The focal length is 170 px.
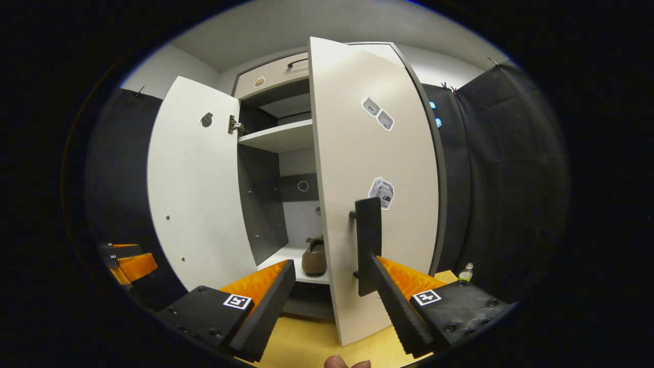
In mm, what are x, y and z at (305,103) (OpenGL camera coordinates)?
(-82, 344, -512)

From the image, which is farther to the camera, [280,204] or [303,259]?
[280,204]

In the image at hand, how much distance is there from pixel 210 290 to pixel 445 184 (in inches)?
15.55

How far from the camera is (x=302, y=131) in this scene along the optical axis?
0.401 metres

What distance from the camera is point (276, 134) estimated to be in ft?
1.330

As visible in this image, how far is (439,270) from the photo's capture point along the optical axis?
849 mm

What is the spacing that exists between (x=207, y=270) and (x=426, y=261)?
0.497 m

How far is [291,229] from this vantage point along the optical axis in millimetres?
685

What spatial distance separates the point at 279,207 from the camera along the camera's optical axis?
65.0 centimetres

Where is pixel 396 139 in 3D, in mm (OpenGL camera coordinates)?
(120, 97, -260)

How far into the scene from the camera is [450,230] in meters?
0.838

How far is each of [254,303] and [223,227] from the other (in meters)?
0.341

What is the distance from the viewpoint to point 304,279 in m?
0.385

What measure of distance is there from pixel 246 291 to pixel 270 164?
569mm

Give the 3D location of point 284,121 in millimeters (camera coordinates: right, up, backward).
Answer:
(-187, 325, -634)

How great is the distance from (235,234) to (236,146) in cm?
27.3

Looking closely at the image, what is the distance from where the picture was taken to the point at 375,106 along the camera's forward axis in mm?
249

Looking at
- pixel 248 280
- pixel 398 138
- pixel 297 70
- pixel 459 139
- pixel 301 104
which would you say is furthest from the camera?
pixel 459 139

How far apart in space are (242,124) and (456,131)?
1.211 m

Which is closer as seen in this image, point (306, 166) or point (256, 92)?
point (256, 92)

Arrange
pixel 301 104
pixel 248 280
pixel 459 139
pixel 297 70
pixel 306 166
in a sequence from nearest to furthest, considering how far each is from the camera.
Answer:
pixel 248 280 < pixel 297 70 < pixel 301 104 < pixel 306 166 < pixel 459 139

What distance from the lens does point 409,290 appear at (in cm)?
7.4

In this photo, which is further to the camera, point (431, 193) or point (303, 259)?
point (303, 259)
